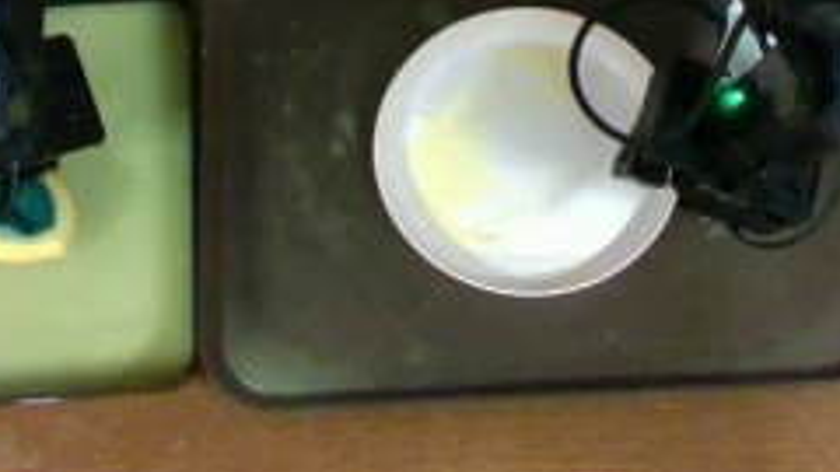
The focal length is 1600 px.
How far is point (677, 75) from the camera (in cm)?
85.4
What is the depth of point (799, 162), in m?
0.811
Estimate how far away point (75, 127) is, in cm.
84.2
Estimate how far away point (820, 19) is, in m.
0.699
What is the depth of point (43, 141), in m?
0.837
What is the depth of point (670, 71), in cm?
85.8
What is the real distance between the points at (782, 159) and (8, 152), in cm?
39.0
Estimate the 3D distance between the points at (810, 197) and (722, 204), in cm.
4.9
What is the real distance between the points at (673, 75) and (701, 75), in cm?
1.8
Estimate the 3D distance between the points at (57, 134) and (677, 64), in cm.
33.0
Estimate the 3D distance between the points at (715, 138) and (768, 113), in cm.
4.9
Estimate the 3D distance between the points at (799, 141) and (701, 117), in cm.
7.9
